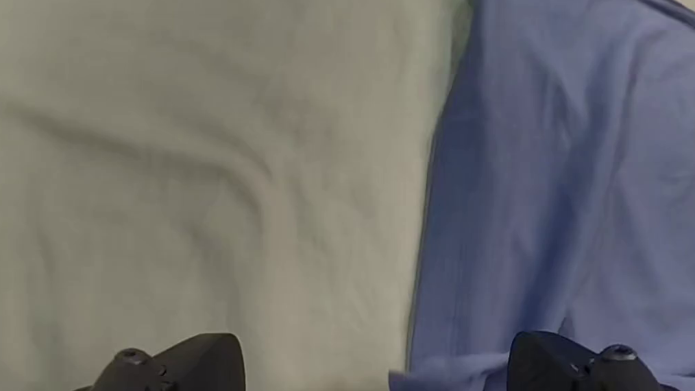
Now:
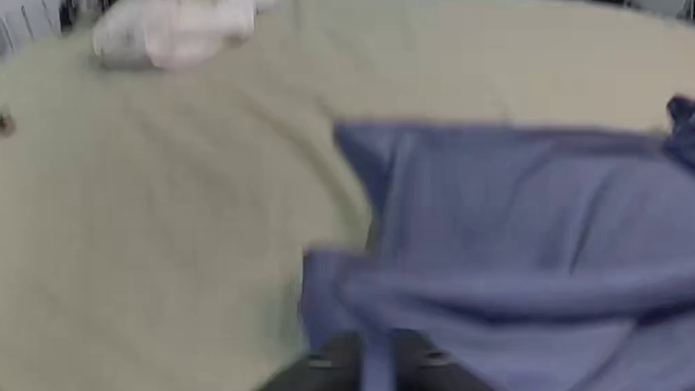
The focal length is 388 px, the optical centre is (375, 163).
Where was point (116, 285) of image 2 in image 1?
[200, 1]
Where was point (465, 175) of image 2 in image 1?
out of view
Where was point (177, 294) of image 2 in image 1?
[272, 9]
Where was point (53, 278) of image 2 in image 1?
[122, 2]
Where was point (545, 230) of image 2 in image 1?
[616, 40]
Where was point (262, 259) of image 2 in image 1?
out of view
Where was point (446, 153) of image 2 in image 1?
out of view
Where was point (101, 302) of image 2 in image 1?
[181, 15]
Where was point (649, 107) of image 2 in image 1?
out of view
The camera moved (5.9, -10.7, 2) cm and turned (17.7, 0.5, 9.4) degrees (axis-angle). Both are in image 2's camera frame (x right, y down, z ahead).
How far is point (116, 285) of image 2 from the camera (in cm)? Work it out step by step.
Match in image 1: (200, 1)
Lens distortion: too large to triangulate
Depth ≈ 24.4 cm
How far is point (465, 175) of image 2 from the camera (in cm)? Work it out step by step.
Match in image 1: out of view, so can't triangulate
Depth ≈ 35.5 cm
